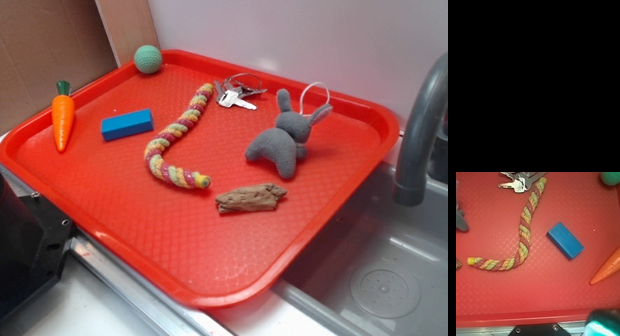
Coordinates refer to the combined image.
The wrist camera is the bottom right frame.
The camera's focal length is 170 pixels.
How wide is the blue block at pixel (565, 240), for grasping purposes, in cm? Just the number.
3.5
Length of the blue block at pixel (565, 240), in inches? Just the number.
2.6
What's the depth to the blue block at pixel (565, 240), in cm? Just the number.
31.1
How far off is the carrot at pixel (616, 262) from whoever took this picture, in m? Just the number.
0.306
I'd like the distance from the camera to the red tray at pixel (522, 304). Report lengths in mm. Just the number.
314
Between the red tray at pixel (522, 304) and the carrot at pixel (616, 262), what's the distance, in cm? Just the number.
18.7
